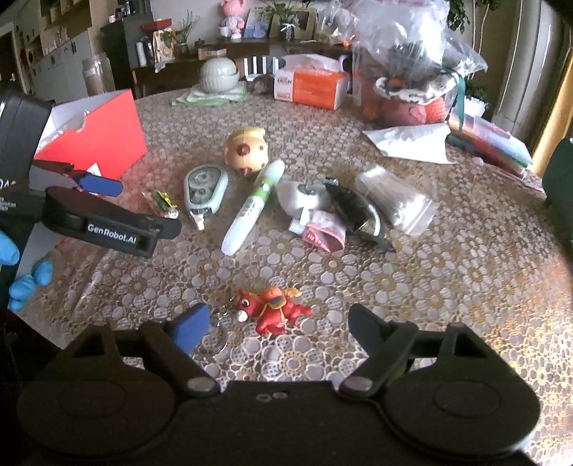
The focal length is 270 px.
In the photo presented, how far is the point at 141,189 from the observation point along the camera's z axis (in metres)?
0.30

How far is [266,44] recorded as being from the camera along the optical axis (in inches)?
58.22

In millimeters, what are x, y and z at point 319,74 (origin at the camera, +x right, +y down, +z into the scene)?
(71, -317, 423)

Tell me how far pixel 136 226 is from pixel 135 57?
2664 mm

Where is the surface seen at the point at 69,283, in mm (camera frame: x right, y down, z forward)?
(-214, 39, 206)

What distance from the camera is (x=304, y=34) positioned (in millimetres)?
1422

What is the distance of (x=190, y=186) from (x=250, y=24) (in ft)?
6.69

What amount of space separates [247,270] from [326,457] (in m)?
0.19

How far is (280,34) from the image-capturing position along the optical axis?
143.1 cm

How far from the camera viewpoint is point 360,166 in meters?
0.33

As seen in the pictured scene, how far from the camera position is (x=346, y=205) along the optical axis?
0.758 ft

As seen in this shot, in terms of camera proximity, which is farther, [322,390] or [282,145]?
[282,145]

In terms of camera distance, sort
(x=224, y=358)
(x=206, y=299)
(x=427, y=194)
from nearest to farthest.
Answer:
(x=224, y=358) < (x=206, y=299) < (x=427, y=194)

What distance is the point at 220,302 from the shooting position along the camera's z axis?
203 millimetres

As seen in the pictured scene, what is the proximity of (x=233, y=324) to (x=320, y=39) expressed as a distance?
5.742 feet

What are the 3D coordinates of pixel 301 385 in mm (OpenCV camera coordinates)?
(5, 33, 57)

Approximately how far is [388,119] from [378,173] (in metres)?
0.20

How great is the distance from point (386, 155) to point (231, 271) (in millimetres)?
280

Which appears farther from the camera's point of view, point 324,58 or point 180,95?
point 180,95

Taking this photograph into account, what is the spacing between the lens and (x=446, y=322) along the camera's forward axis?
18.8cm

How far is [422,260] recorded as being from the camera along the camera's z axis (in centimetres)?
23.2

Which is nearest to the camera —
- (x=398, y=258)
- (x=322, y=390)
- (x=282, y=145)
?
(x=322, y=390)
